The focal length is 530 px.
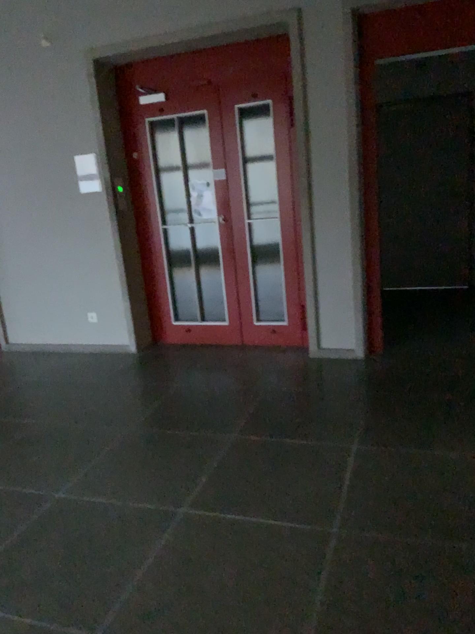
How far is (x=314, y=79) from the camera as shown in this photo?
11.8 ft

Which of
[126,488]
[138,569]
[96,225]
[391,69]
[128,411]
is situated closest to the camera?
[138,569]

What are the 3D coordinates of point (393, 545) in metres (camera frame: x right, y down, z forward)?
(0.60, 0.89, 2.01)

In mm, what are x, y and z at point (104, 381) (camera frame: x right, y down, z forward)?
(-1017, 547, 4047)

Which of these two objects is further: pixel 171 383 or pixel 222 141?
pixel 222 141

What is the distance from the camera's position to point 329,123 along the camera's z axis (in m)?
3.67

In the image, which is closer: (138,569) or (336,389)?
(138,569)

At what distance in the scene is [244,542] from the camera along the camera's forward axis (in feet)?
6.88

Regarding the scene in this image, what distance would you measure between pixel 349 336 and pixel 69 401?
210 cm

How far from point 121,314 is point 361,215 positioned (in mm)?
2222

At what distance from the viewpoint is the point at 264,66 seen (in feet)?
12.9

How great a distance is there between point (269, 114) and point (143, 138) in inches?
44.1

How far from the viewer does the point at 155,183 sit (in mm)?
4559

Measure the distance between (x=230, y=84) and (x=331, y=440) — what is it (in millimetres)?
2783

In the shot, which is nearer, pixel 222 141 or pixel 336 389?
pixel 336 389

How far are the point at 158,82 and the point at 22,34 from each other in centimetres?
119

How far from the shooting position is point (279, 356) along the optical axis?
13.9ft

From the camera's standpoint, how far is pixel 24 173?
462 centimetres

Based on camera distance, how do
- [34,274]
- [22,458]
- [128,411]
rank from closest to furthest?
1. [22,458]
2. [128,411]
3. [34,274]

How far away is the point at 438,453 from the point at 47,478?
1.99 meters

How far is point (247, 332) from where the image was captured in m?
4.50

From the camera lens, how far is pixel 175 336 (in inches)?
186

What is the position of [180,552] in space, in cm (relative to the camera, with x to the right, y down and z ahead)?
(-22, 95, 207)
